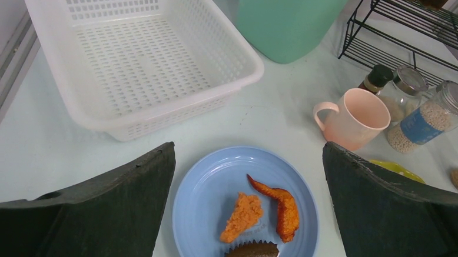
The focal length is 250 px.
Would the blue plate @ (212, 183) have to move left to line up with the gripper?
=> nope
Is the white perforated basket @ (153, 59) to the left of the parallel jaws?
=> yep
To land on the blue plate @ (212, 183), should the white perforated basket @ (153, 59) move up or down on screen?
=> down
